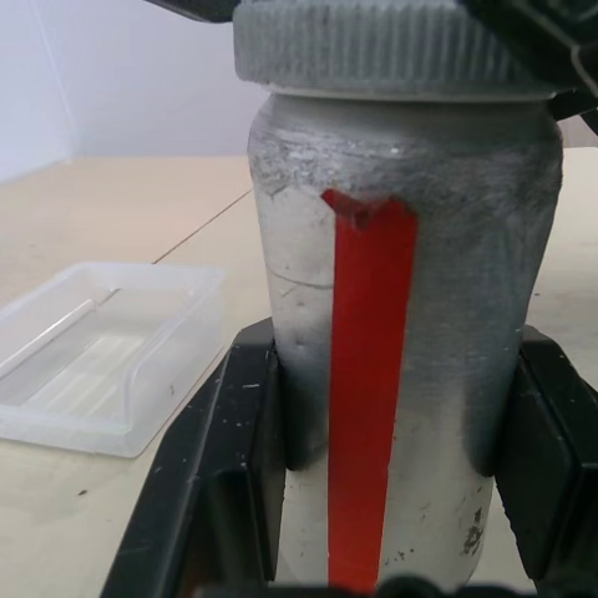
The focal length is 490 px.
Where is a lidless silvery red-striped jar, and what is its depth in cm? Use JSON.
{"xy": [449, 152], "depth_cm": 5.5}
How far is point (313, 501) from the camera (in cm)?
8.5
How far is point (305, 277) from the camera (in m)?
0.064
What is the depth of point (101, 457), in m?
0.213
